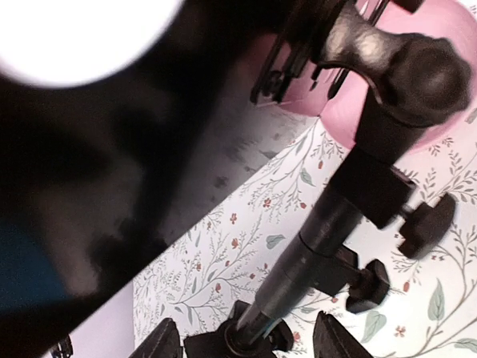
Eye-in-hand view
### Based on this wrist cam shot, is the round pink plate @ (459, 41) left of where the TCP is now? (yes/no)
no

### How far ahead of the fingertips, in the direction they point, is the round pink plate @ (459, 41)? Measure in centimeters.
The round pink plate @ (459, 41): 15.5 centimeters.

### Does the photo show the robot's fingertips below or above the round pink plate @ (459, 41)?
The robot's fingertips appear below the round pink plate @ (459, 41) in the photo.

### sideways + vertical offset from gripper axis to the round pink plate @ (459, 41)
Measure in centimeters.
It's 20.4 centimeters right and 14.1 centimeters up in the gripper's frame.

